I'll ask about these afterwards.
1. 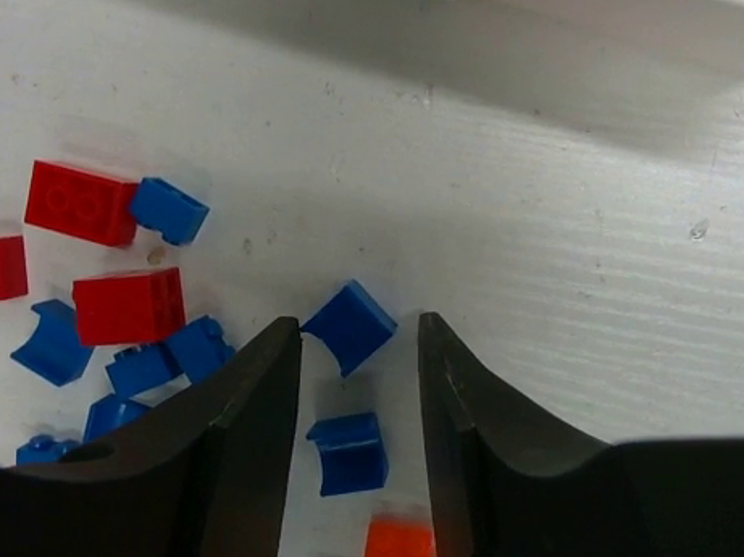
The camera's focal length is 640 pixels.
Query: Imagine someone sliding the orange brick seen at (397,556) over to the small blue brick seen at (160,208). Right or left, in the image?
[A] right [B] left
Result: [B]
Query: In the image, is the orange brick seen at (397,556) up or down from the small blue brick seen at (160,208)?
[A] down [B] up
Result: [A]
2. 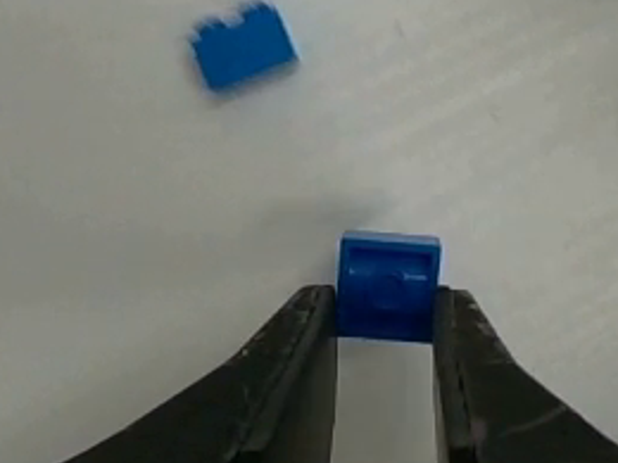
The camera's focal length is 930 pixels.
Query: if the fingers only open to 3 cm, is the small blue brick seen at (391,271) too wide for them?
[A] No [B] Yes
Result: [A]
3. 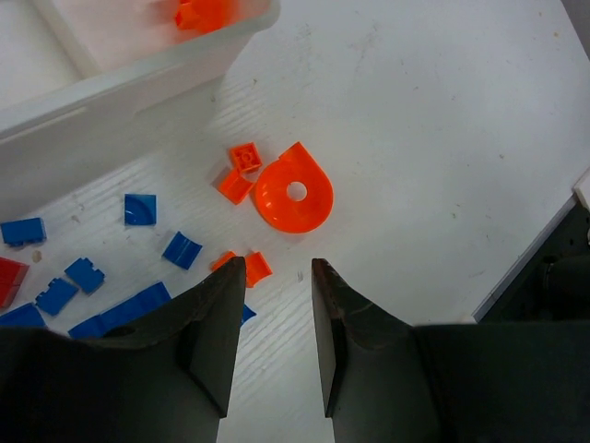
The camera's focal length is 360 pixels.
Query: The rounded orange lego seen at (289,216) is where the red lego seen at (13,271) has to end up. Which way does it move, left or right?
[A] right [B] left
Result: [A]
